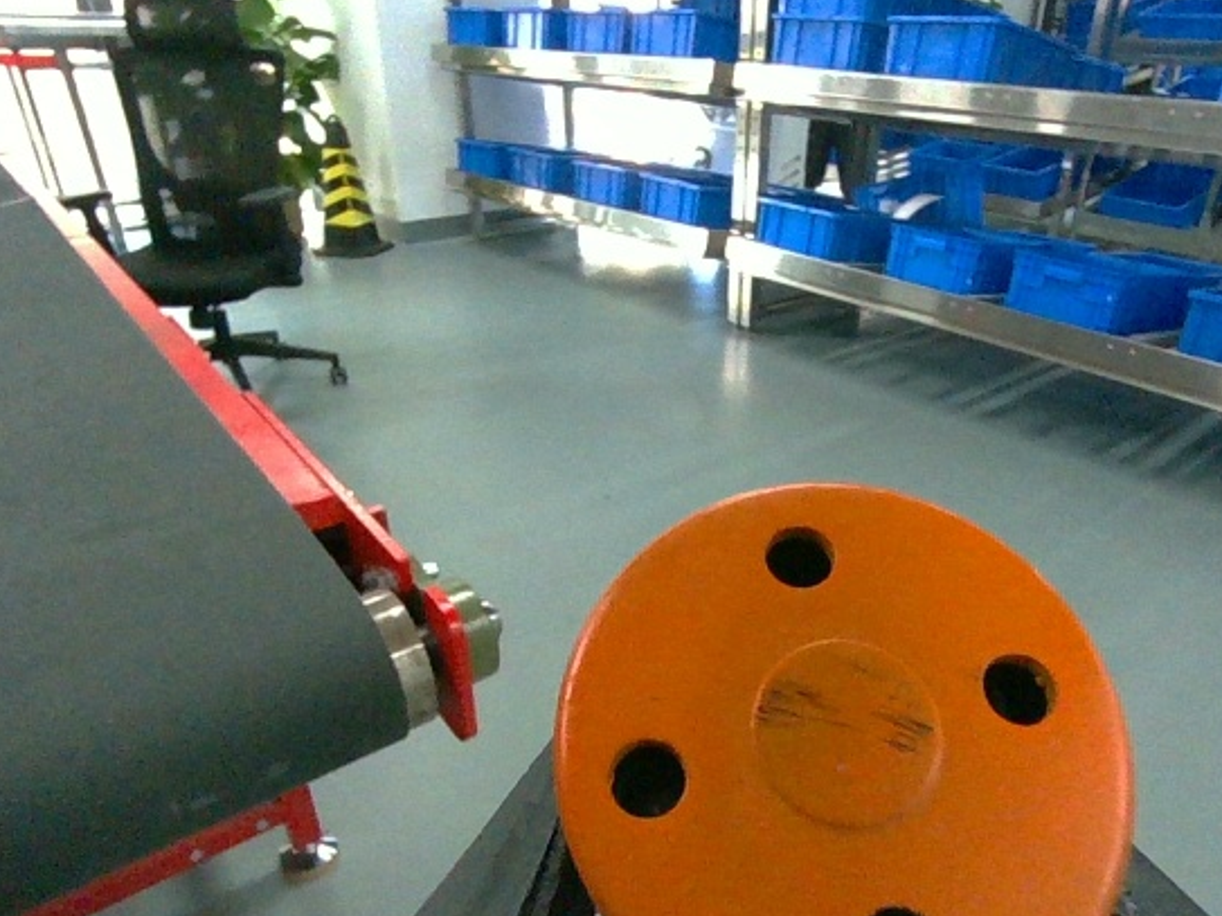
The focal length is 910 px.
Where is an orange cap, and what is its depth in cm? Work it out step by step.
Location: (845, 757)
Endpoints: (556, 773), (1130, 773)
Apparent size = 1130 - 556 = 574 px
Physical size ≈ 4.3 cm
Distance = focal length * physical size / apparent size = 910 * 4.3 / 574 = 6.8 cm
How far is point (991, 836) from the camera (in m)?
0.065
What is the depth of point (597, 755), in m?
0.068
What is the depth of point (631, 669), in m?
0.069
